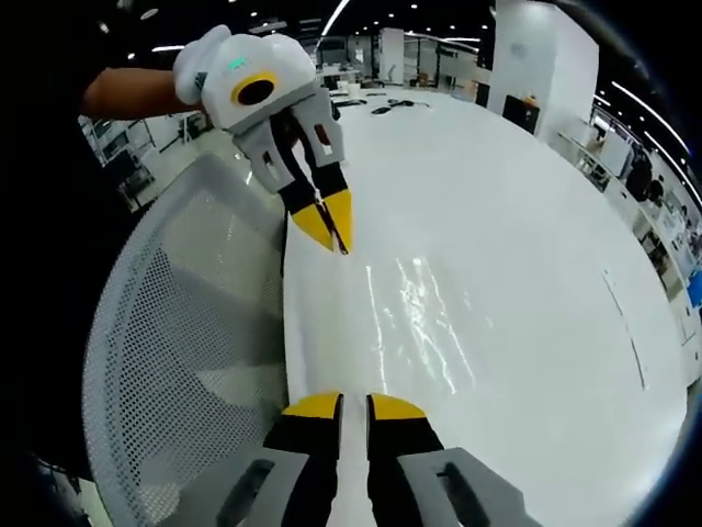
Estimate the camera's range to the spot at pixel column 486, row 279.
0.272m
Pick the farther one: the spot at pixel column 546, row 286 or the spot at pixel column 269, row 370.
the spot at pixel column 546, row 286
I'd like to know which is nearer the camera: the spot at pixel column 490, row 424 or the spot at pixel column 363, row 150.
the spot at pixel column 490, row 424
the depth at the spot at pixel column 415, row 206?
0.356m
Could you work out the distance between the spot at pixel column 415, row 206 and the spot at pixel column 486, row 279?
0.165m
